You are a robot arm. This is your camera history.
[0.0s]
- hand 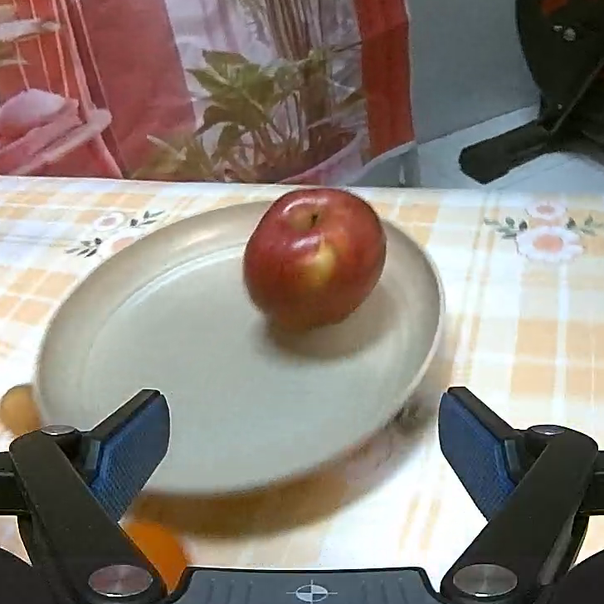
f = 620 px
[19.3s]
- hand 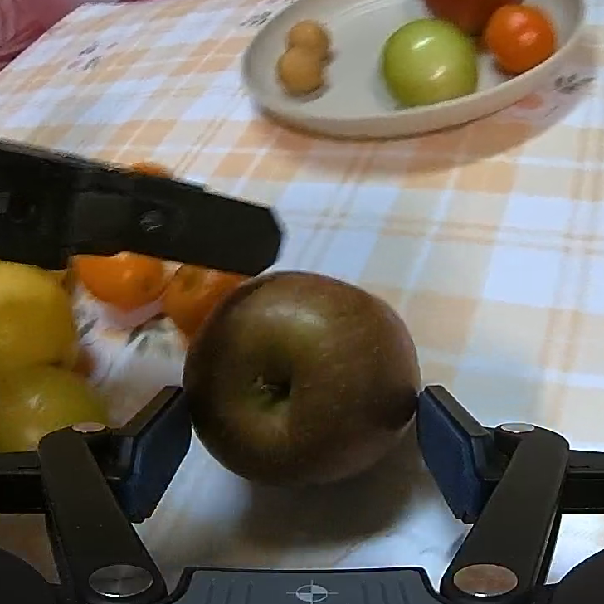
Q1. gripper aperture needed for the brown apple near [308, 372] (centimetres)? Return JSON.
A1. {"result_cm": 5.2}

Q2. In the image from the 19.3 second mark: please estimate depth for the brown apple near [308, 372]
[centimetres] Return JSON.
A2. {"result_cm": 12.0}

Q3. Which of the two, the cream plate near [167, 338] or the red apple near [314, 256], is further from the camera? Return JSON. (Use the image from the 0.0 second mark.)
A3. {"result": "cream plate"}

